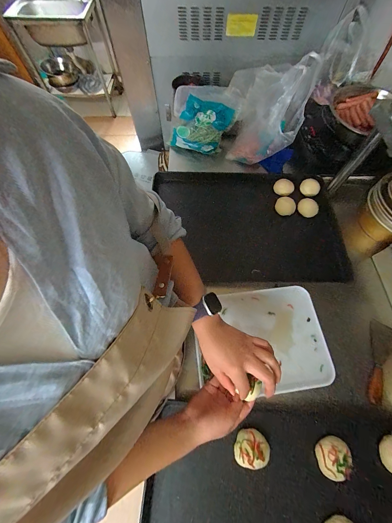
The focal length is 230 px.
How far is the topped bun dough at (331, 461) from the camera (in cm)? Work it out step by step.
Edges: (333, 435), (333, 481)
Real size ≈ 9.4 cm
Size in pixels = 481 − 435 = 46 px
Distance from the camera = focal length × real size ÷ size in pixels = 230 × 9.4 ÷ 46 = 47.0 cm
